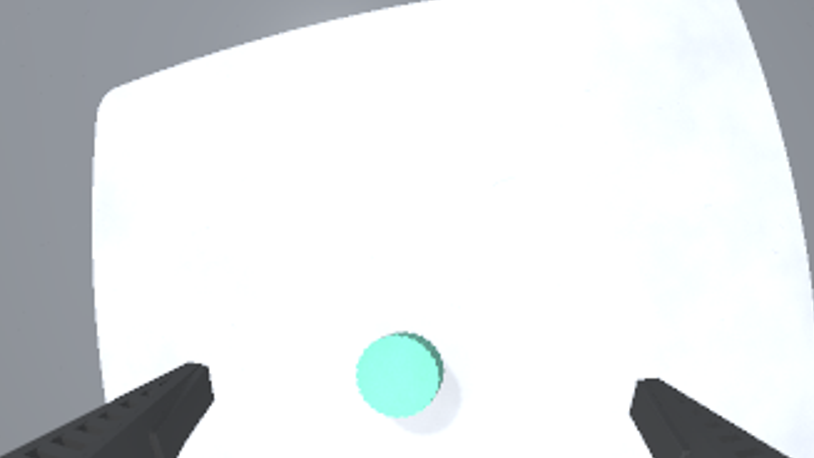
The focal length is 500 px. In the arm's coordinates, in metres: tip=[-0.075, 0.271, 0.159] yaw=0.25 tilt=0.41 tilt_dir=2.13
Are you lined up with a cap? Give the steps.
Cap: at (399, 374)
Where the gripper would land: (460, 345)
Gap right in the image ≈ -0.025 m
Gap up in the image ≈ -0.012 m
Image right, in the arm's axes = (cos(yaw), sin(yaw)) = (cos(0.25), sin(0.25)) = (0.969, 0.247)
Image up, in the arm's axes = (-sin(yaw), cos(yaw)) = (-0.247, 0.969)
Move = gap right × image right + gap up × image up = -0.025 × (0.969, 0.247) + (-0.012) × (-0.247, 0.969) = (-0.021, -0.018) m
Target = tip + move = (-0.075, 0.271) + (-0.021, -0.018) = (-0.096, 0.253) m
Length of the move = √((-0.021)² + (-0.018)²) = 0.028 m
Lined up (within 0.02 m)? 0.028 ≥ 0.02, so no
